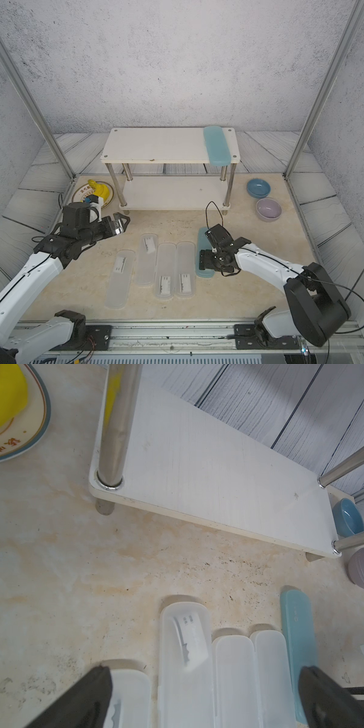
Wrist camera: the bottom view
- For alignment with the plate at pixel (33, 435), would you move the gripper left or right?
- left
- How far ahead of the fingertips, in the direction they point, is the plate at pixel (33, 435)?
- 22.1 cm
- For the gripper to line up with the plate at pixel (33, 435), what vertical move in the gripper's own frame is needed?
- up: 9.9 cm
